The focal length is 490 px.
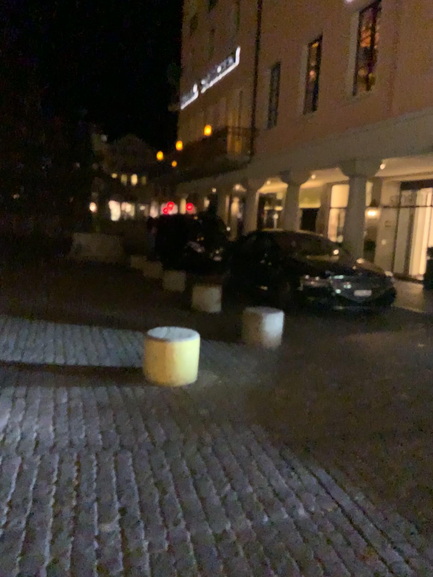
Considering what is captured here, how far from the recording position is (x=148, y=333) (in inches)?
171

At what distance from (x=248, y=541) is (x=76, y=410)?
1837 mm

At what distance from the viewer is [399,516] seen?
98.3 inches

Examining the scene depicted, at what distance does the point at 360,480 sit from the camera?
9.37ft

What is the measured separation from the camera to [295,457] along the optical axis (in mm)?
3092

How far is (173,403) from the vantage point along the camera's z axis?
388 cm

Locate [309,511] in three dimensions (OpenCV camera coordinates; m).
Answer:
(0.48, 1.17, 2.48)

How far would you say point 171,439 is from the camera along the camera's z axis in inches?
127

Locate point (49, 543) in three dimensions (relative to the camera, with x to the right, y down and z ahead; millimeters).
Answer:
(-723, 1137, 2115)

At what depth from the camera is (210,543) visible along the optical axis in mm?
2178

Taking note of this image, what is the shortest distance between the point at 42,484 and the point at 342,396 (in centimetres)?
263

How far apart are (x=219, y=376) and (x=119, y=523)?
2.35 metres

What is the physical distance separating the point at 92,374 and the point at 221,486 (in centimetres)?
209

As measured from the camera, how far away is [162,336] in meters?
4.31

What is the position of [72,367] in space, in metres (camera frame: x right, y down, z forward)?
(-1.33, 0.79, 4.52)

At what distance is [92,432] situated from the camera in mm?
3246
